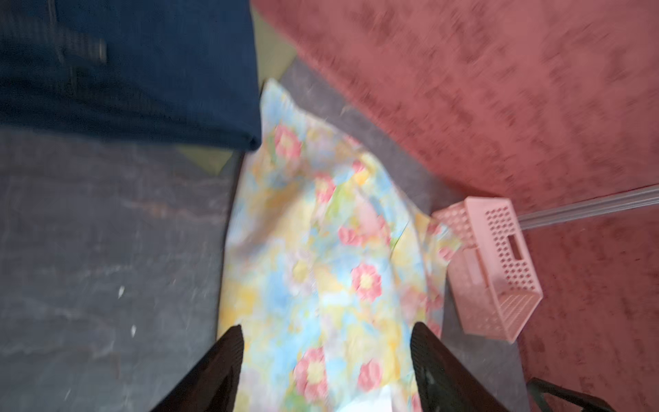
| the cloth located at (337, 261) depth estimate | 30 cm |
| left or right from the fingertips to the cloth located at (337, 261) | right |
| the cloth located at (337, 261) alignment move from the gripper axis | 1 cm to the right, then 11 cm down |
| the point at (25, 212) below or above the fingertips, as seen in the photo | above |
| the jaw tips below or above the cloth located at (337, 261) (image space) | below |
